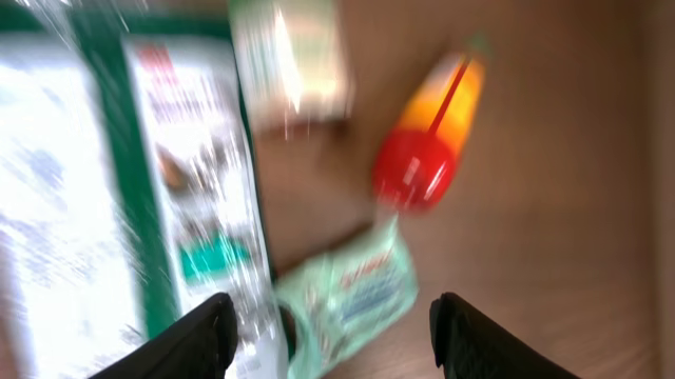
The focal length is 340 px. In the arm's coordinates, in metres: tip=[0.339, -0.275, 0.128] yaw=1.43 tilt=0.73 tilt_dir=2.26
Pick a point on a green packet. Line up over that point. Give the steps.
Green packet: pixel (348, 294)
Spot straight below the gripper: (228, 256)
Offset right in the image ≈ 0.077 m
Offset up in the image ≈ -0.030 m
Image right, in the arm's axes = (cos(yaw), sin(yaw)) = (cos(1.43), sin(1.43)) = (0.140, 0.990)
Image up, in the arm's axes = (-sin(yaw), cos(yaw)) = (-0.990, 0.140)
Move = offset right × image right + offset up × image up = 0.077 × (0.140, 0.990) + (-0.030) × (-0.990, 0.140) = (0.040, 0.072) m
New position = tip + move = (0.339, -0.275) + (0.040, 0.072) = (0.379, -0.203) m
Distance to move = √(0.040² + 0.072²) = 0.082 m
Lined up to begin with (within 0.02 m)? 0.082 ≥ 0.02, so no
